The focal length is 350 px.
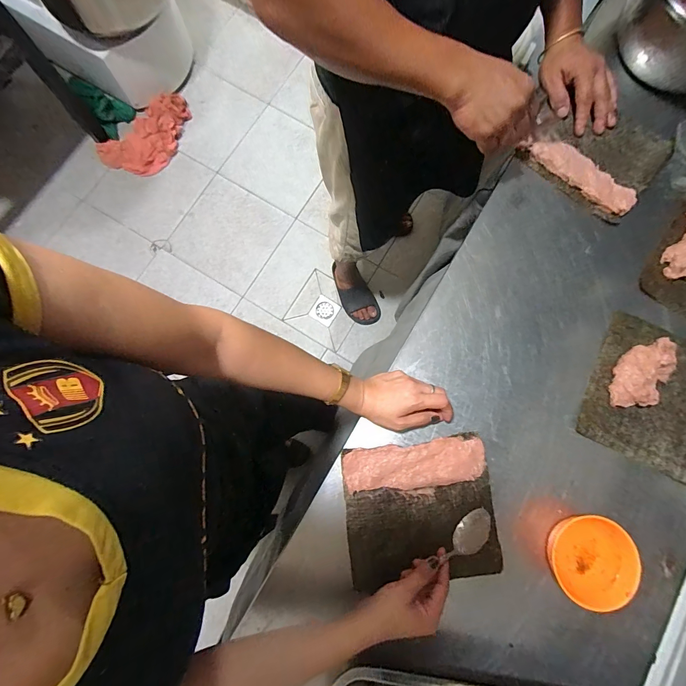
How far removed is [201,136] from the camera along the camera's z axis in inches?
59.48

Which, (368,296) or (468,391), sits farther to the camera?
(368,296)

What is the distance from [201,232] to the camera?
1.447 metres

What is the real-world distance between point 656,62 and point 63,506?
931mm

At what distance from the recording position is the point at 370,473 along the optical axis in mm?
476

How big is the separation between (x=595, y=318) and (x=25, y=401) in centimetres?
65.3

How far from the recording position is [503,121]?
1.484ft

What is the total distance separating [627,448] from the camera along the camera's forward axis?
496 mm

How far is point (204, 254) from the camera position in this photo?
55.60 inches

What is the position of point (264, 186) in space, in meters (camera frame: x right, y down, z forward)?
(-0.342, -0.677, 1.497)

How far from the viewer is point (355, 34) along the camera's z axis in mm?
380

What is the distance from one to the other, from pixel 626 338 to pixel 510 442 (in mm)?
242

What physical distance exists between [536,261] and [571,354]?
15.2 centimetres

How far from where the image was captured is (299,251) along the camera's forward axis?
144.3 centimetres

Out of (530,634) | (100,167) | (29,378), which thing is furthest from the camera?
(100,167)

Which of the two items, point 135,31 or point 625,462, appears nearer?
point 625,462

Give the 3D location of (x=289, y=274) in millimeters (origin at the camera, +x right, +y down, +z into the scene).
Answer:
(-221, -281, 1418)

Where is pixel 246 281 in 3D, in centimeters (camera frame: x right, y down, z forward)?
(-38.8, -24.6, 138.7)

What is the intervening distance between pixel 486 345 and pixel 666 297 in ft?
0.964

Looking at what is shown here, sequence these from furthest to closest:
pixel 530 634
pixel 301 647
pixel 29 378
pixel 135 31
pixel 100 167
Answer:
pixel 100 167, pixel 135 31, pixel 530 634, pixel 301 647, pixel 29 378

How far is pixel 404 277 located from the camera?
140.5cm

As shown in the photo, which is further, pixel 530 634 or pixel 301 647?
pixel 530 634

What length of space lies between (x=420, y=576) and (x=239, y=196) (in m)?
1.500
